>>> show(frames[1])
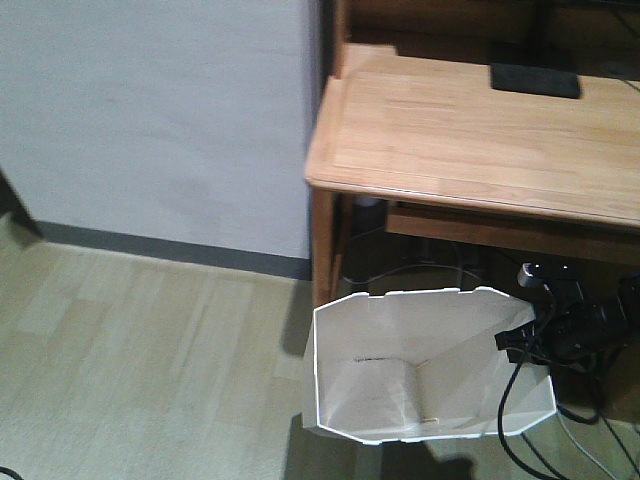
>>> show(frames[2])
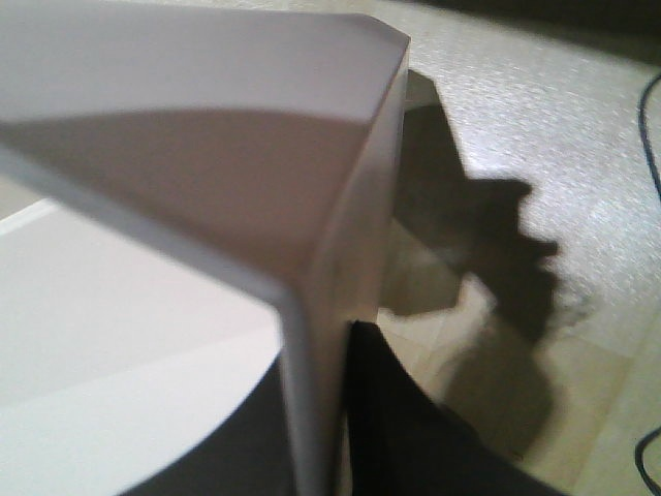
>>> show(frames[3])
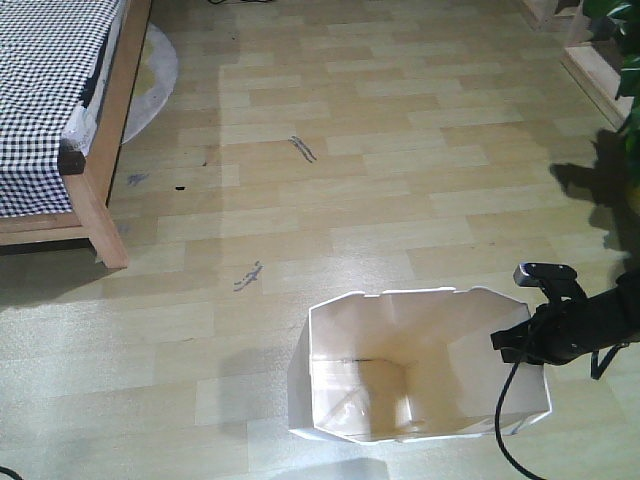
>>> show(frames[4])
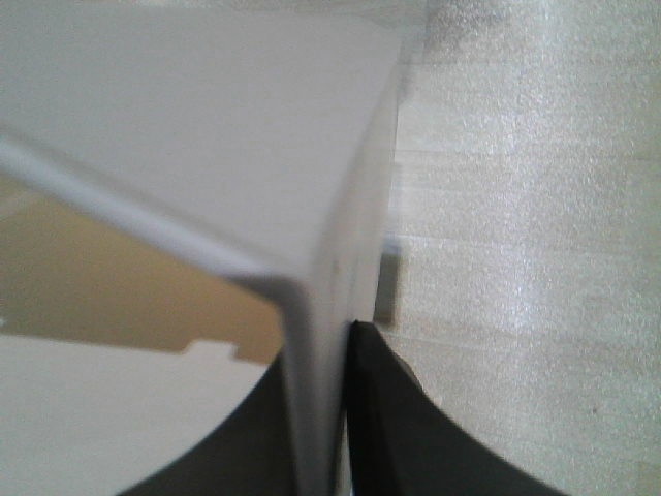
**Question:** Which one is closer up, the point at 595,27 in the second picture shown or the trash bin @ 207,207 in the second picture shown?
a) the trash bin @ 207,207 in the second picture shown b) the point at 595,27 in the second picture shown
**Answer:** a)

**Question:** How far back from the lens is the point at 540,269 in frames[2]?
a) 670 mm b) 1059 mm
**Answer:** a)

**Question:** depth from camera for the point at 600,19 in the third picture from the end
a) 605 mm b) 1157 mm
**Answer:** a)

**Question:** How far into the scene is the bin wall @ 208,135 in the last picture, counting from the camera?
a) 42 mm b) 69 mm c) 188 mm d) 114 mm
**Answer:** d)

